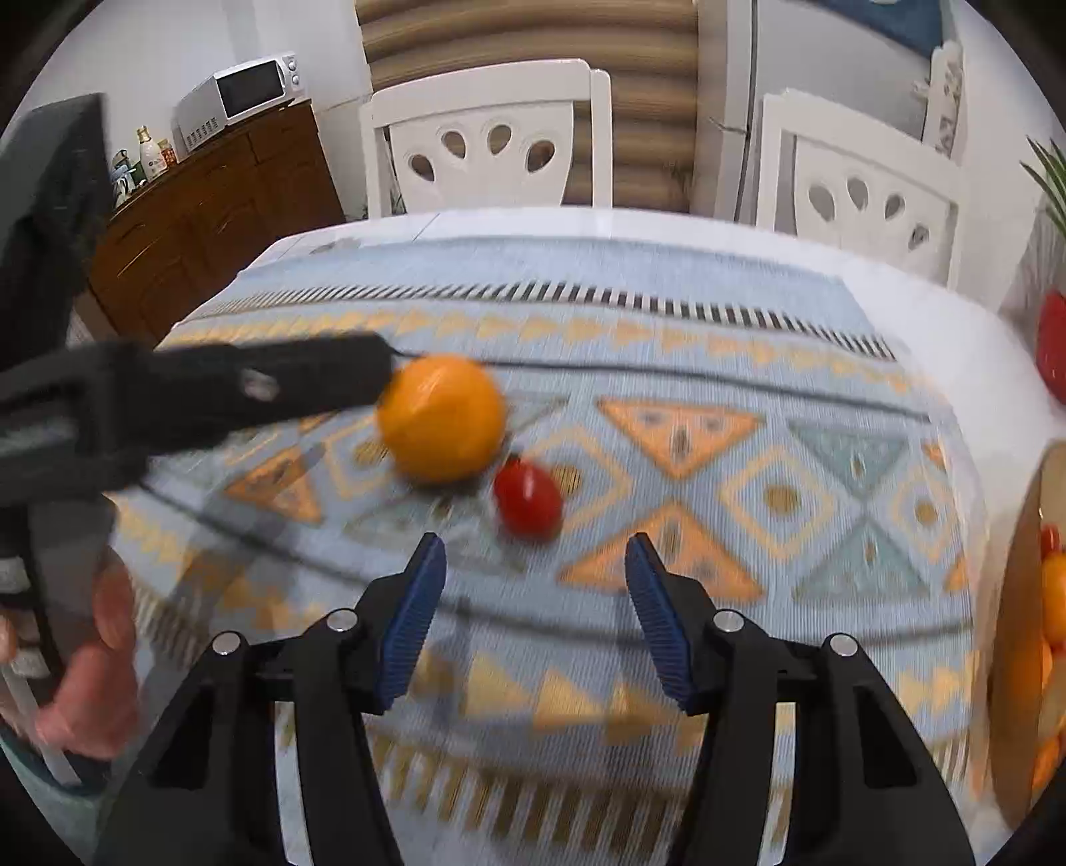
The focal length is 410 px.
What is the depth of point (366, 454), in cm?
19.9
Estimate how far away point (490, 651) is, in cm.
14.2
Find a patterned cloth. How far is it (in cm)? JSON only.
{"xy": [723, 407], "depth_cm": 18.8}
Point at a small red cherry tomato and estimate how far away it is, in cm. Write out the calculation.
Location: (527, 494)
Opposite edges: (528, 461), (528, 539)
Size in pixels = 539 - 461 = 78 px
Real size ~ 3.1 cm
Distance from the camera = focal length * real size / size in pixels = 410 * 3.1 / 78 = 16.3 cm
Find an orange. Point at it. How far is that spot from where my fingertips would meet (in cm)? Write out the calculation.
Where the fingertips would meet: pixel (537, 553), depth ~ 12.9 cm
Orange: pixel (442, 410), depth ~ 16.0 cm
Ahead = object depth - fingertip depth = 16.0 - 12.9 = 3.1 cm
Right of the fingertips ~ -3.7 cm
Down from the fingertips ~ -4.8 cm
Distance = sqrt(ahead**2 + right**2 + down**2) = sqrt(3.1**2 + (-3.7)**2 + (-4.8)**2) = 6.8 cm
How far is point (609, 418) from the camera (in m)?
0.193
